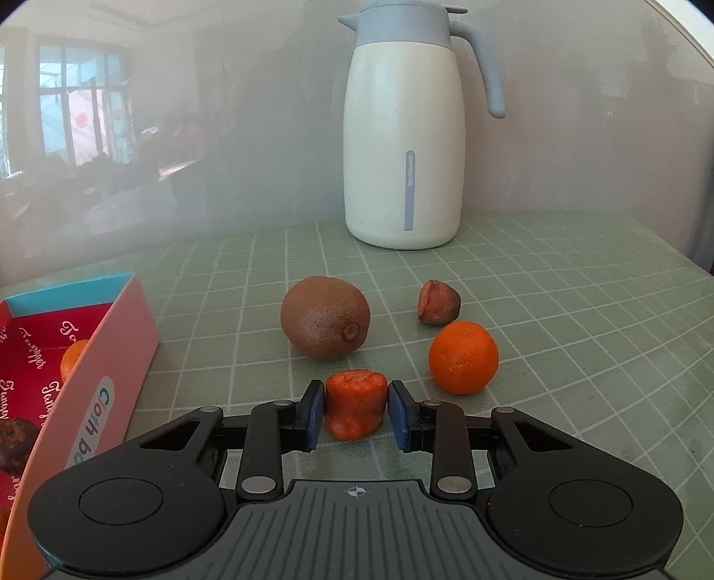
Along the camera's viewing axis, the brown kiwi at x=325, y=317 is 177 mm out.
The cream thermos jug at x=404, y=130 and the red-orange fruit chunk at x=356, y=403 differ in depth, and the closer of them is the red-orange fruit chunk.
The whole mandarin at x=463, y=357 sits 160 mm from the camera.
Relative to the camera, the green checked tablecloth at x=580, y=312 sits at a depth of 232 mm.
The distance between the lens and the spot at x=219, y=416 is 90 mm.
